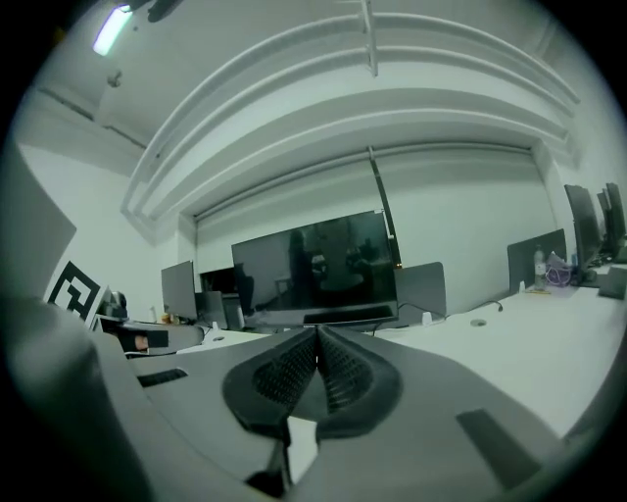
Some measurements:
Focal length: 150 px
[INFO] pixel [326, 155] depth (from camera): 95cm
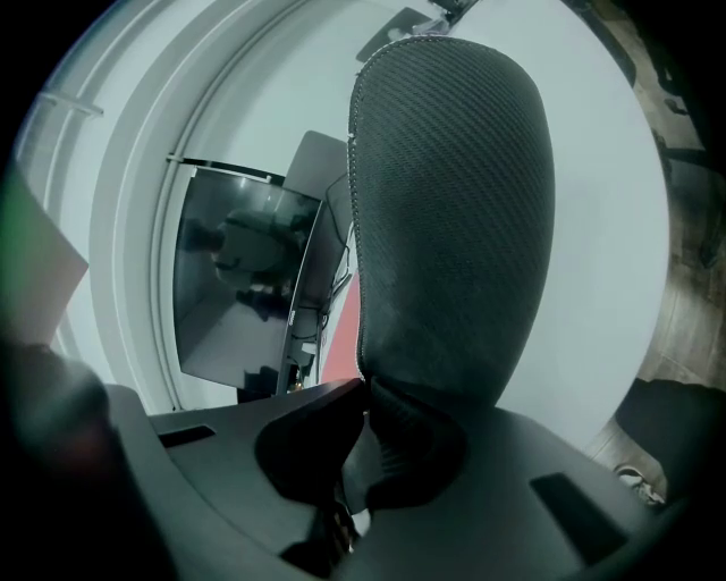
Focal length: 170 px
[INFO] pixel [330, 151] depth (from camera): 45cm
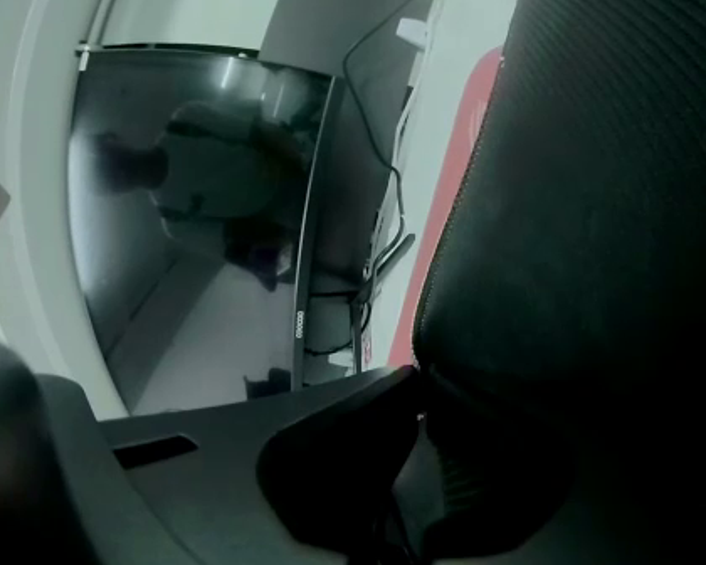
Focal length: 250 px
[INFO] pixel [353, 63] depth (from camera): 31cm
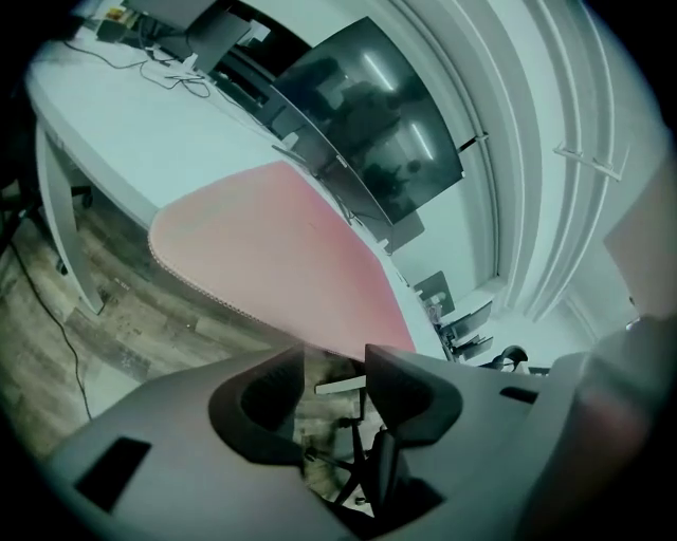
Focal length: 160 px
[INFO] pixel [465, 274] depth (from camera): 159cm
